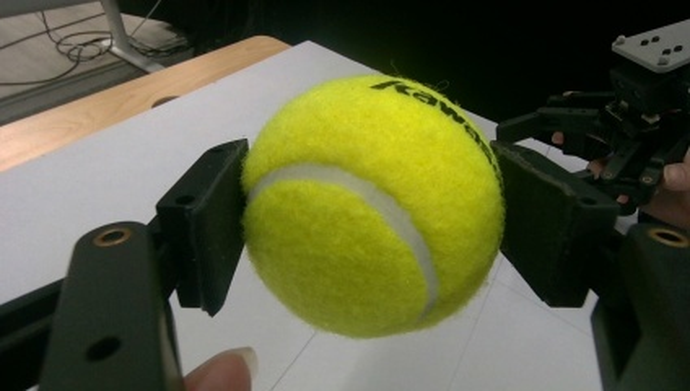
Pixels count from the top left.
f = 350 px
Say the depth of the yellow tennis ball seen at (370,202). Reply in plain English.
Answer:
I'd say 0.07 metres.
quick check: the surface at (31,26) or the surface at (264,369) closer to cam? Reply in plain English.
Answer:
The surface at (264,369) is closer.
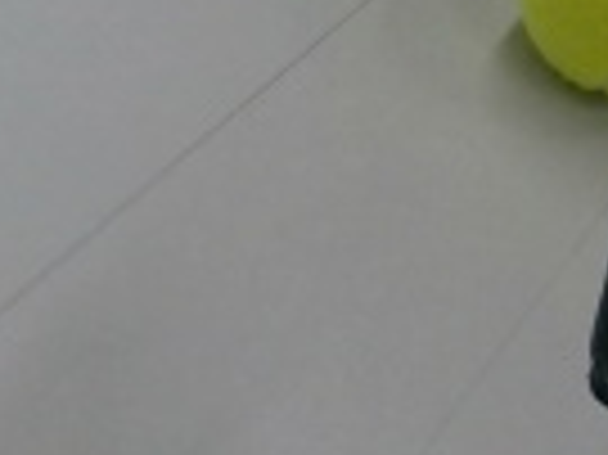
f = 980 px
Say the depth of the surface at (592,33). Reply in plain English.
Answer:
I'd say 0.28 metres.
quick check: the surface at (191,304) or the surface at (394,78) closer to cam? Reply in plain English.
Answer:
The surface at (191,304) is closer.
